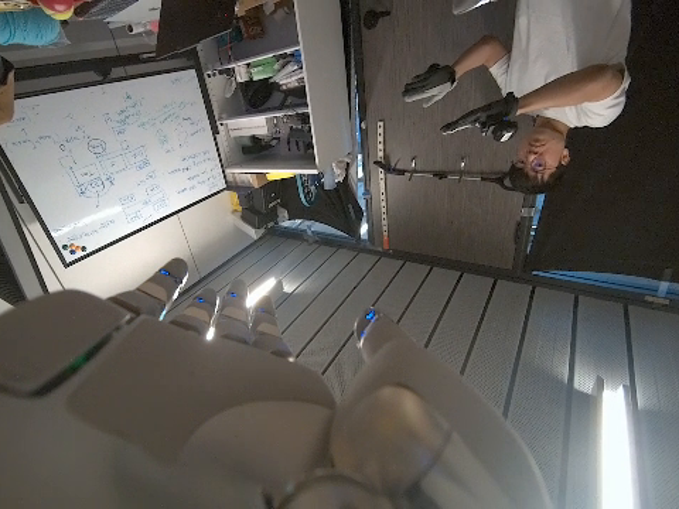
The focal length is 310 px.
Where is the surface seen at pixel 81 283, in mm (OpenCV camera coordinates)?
(-1656, 170, 1788)

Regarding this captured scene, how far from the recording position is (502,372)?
5.031 feet

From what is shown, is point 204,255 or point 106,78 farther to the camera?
point 204,255

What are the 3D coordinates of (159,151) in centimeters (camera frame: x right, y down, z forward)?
(-112.2, -58.9, 181.4)

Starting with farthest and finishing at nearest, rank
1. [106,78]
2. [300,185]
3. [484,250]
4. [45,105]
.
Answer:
[300,185] > [484,250] > [106,78] > [45,105]

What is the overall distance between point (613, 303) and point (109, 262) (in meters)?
2.912

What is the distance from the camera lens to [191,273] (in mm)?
2436

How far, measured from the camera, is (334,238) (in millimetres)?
2676

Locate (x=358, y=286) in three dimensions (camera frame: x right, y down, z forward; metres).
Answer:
(0.115, 0.203, 2.187)

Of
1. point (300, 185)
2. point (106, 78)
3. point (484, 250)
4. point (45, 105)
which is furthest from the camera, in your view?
point (300, 185)

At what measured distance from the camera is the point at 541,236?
6.032 feet

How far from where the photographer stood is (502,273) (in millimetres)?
2037

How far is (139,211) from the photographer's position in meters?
1.794

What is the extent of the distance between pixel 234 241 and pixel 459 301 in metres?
1.868

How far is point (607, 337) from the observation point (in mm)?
1638

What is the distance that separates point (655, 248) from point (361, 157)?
1.495 meters

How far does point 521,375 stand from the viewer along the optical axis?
4.965ft

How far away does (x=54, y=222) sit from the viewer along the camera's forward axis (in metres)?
1.449

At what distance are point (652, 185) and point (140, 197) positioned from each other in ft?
8.371

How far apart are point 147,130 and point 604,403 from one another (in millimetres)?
2493

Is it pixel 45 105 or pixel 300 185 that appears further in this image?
pixel 300 185

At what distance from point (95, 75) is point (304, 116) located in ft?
3.792
